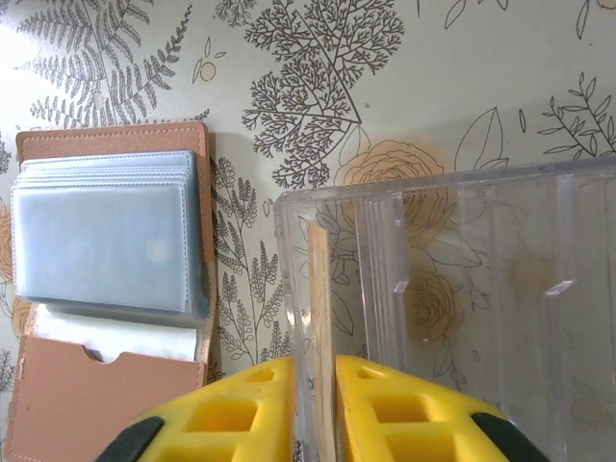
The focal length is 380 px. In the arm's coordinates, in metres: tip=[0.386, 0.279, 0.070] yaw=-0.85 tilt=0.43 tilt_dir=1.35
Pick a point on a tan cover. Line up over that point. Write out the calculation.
Tan cover: pixel (73, 401)
Going straight down, the gripper lands at: (349, 310)
Offset right in the picture ≈ -0.127 m
Offset up in the picture ≈ -0.049 m
Picture right, in the arm's axes = (cos(yaw), sin(yaw)) = (cos(-0.85), sin(-0.85)) = (0.660, -0.751)
Picture up, in the arm's axes = (-sin(yaw), cos(yaw)) = (0.751, 0.660)
Move = offset right · picture right + offset up · picture up = -0.127 · (0.660, -0.751) + (-0.049) · (0.751, 0.660) = (-0.121, 0.063) m
Goal = tip + move = (0.386, 0.279) + (-0.121, 0.063) = (0.265, 0.342) m
Length of the move = √((-0.121)² + 0.063²) = 0.136 m
Already lined up (within 0.02 m)? 0.136 ≥ 0.02, so no
